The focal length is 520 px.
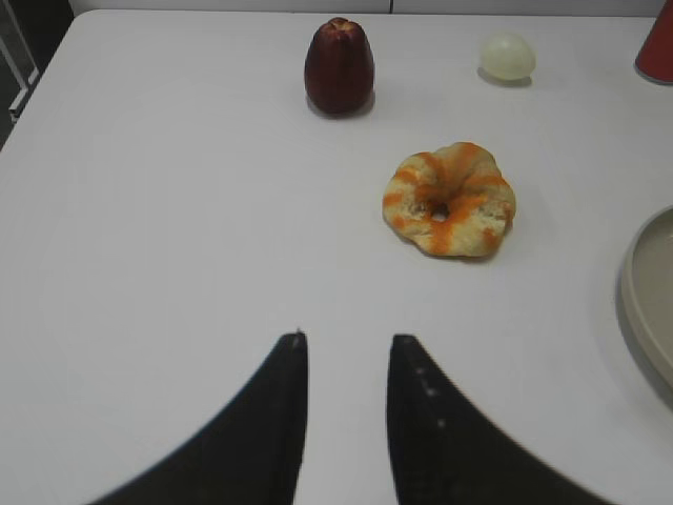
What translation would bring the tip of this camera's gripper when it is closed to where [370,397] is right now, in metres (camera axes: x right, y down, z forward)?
(0.019, 0.067, 0.208)

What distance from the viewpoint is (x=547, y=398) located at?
33.5 cm

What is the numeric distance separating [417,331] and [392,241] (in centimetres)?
8.2

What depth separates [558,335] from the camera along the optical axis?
36.3 centimetres

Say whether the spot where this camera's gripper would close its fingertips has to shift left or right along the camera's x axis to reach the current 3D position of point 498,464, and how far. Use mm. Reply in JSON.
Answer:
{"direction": "right", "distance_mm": 19}

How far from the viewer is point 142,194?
42.2 centimetres

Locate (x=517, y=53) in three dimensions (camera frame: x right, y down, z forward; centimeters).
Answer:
(18.1, -18.2, 52.0)

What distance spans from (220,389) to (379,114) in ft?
0.992

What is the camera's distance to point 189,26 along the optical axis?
588 mm

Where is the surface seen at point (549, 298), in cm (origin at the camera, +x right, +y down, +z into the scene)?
(15.6, 4.6, 38.1)

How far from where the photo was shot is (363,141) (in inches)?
18.80

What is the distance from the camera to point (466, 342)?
0.355 m

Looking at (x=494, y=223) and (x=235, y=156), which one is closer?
(x=494, y=223)

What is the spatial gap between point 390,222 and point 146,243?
0.186 meters

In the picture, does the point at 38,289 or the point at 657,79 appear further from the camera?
the point at 657,79

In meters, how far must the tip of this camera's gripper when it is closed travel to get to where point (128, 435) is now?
0.240

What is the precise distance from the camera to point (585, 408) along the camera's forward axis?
1.094 feet

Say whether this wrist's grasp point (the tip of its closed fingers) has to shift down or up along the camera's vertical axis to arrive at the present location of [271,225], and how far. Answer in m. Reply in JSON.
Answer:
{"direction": "up", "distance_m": 0.043}

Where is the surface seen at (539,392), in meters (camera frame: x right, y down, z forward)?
(0.131, 0.102, 0.337)

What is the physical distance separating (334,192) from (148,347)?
0.189 m

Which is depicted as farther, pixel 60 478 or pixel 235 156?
pixel 235 156

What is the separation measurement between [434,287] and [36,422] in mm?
270

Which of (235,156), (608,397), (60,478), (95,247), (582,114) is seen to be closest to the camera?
(60,478)

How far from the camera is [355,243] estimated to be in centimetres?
40.1

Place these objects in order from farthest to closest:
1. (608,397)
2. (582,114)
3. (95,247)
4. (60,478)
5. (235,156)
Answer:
1. (582,114)
2. (235,156)
3. (95,247)
4. (608,397)
5. (60,478)

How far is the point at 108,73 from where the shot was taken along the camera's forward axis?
0.524m

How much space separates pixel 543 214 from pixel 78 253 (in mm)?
366
